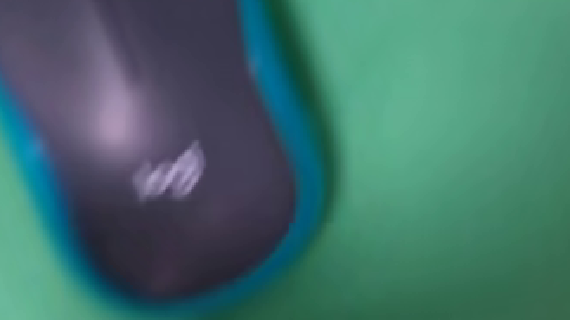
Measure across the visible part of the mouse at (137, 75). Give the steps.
Real span: about 4.8 cm
Opposite edges: (0, 123), (274, 29)
Span in pixels = sqrt((274 - 0)^2 + (123 - 29)^2) = 290 px
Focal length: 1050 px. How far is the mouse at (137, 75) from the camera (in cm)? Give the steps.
Distance = focal length * real span / span in pixels = 1050 * 4.8 / 290 = 17.4 cm
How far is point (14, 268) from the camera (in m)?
0.186
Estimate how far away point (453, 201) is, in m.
0.195
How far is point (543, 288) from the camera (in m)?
0.195
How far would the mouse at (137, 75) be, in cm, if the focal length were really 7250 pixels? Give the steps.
Distance = focal length * real span / span in pixels = 7250 * 4.8 / 290 = 120.0 cm
